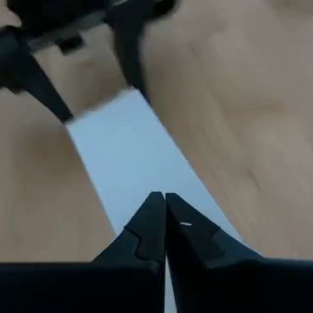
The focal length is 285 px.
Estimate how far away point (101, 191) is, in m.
0.162
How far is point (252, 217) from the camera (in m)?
0.178
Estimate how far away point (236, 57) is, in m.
0.240
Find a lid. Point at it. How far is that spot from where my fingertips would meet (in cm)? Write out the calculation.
Where the fingertips would meet: pixel (161, 206), depth ≈ 10.9 cm
Lid: pixel (123, 149), depth ≈ 16.8 cm
Forward = object depth - fingertip depth = 16.8 - 10.9 = 5.9 cm
Right of the fingertips ≈ -1.6 cm
Down from the fingertips ≈ -2.4 cm
Distance = √(forward² + right² + down²) = √(5.9² + (-1.6)² + (-2.4)²) = 6.6 cm
